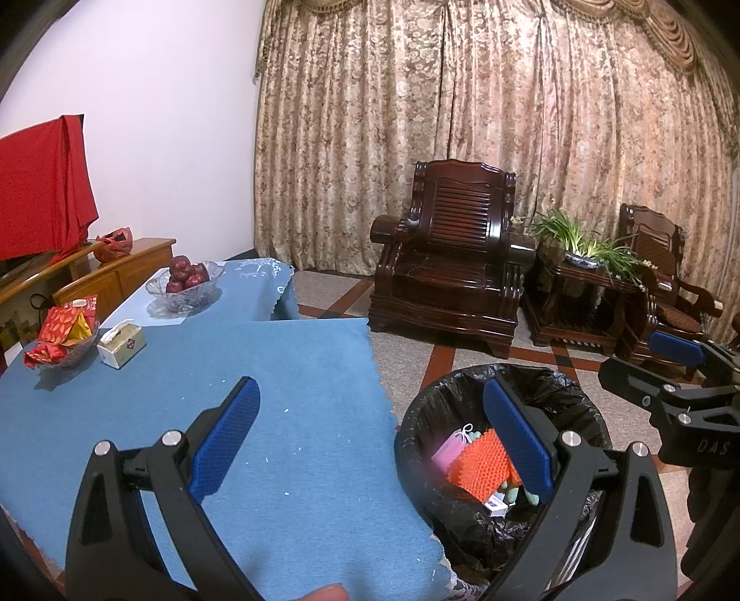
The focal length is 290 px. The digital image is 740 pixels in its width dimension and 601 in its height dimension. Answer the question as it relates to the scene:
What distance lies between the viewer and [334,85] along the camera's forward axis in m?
1.84

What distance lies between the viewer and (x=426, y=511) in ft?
0.87

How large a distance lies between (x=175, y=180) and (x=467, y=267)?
2.11m

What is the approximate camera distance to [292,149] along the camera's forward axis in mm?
2162

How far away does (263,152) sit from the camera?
2.26 m

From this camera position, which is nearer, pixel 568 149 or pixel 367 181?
pixel 568 149

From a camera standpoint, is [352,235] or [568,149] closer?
[568,149]

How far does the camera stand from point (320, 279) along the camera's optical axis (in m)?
2.34

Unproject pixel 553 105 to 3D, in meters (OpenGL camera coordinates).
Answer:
(1.295, 1.417, -1.345)

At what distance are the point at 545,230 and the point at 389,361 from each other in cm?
127.6

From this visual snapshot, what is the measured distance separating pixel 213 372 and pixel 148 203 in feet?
5.58

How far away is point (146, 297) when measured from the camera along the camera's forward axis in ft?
2.56

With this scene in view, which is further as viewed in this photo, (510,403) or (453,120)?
(453,120)

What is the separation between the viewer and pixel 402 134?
1846 millimetres

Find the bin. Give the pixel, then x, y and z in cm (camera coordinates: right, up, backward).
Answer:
[435,416], at (10.1, -18.2, -42.7)

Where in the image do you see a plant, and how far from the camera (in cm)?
(592, 250), 128.2 cm

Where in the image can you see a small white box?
(121,342)

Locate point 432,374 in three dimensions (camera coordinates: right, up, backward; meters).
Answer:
(0.276, -0.327, -1.271)

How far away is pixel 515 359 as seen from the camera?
53.62 inches

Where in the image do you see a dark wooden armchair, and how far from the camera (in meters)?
(453, 278), 1.426 meters

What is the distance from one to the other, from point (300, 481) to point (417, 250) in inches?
68.72
